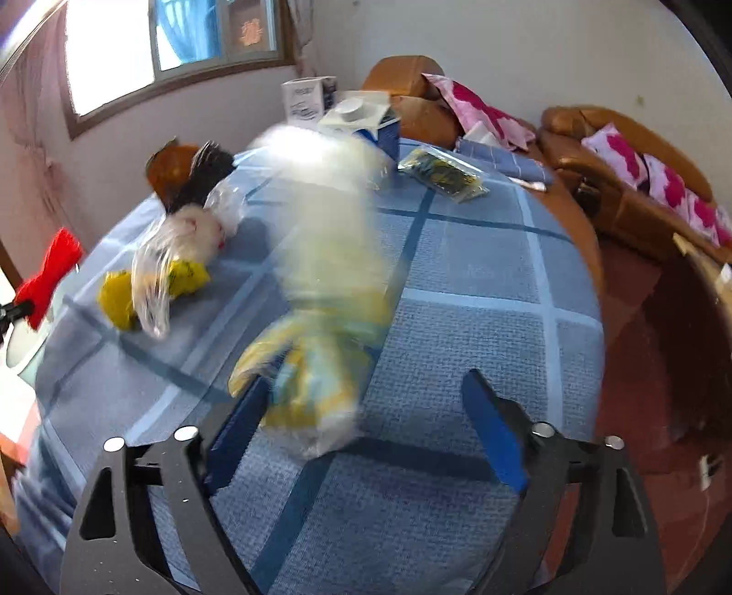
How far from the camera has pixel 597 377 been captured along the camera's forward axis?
0.395 feet

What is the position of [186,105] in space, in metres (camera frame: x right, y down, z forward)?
(-0.988, -1.091, 1.069)

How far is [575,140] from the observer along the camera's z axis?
1.295m

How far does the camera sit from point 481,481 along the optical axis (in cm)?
9.4

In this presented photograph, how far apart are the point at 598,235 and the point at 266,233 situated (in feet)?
6.299

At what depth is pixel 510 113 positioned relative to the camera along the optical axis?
5.667 ft

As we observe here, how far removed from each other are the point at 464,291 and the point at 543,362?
7.2 cm

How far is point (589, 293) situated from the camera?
166mm

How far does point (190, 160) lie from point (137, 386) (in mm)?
181

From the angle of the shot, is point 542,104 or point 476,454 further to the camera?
point 542,104

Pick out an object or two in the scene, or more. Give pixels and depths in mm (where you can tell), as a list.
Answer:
- blue carton [366,119]: 251 mm
- green-black packet [442,174]: 293 mm
- blurred pale yellow bag [325,284]

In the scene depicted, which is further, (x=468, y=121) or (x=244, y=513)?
(x=468, y=121)

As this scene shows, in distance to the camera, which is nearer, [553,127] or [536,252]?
[536,252]

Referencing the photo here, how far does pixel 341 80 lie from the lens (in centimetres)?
193.4

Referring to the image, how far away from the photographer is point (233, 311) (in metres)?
0.182

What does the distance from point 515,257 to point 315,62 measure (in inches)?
100.46

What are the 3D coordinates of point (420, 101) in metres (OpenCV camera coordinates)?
(0.238, -0.817, 0.934)

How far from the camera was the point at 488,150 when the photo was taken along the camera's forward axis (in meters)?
0.924
